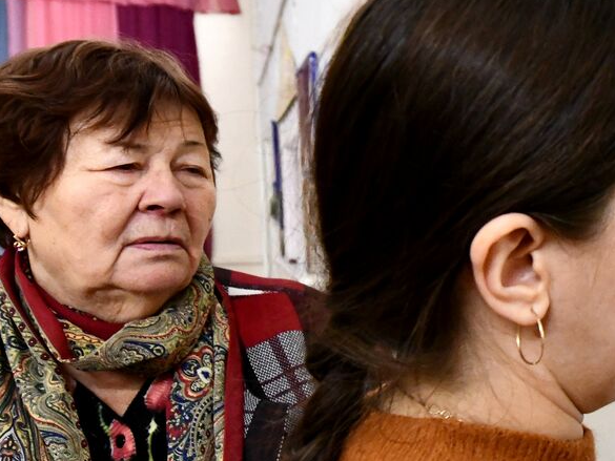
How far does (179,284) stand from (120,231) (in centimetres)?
12

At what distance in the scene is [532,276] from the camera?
1.95ft

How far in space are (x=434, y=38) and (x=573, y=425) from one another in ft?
1.08

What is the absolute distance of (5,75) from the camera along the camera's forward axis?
1445 mm

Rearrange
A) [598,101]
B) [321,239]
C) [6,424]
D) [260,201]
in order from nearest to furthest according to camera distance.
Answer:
[598,101] → [321,239] → [6,424] → [260,201]

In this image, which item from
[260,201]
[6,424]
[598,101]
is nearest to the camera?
[598,101]

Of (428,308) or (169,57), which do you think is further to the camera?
(169,57)

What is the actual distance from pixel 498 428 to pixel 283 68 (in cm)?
352

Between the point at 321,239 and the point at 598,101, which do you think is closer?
the point at 598,101

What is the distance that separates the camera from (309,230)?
0.80 m

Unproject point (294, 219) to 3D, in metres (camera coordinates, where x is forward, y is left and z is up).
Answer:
(3.81, 0.05, 0.05)

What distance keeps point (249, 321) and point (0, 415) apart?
40 cm

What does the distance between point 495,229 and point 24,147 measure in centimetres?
103

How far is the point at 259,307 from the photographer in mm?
1521

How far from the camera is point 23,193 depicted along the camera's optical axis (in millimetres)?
1430

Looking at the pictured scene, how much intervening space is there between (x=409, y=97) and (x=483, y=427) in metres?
0.24

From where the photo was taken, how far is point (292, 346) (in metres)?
1.45

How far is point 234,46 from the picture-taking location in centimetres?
571

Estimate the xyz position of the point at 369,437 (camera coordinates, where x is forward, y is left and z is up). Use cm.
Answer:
(66, -5, -16)

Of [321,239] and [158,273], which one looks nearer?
[321,239]

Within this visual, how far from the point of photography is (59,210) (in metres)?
1.39

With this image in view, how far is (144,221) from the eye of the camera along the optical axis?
1369mm

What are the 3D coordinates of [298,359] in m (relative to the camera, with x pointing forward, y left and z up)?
(1.43, 0.01, -0.21)
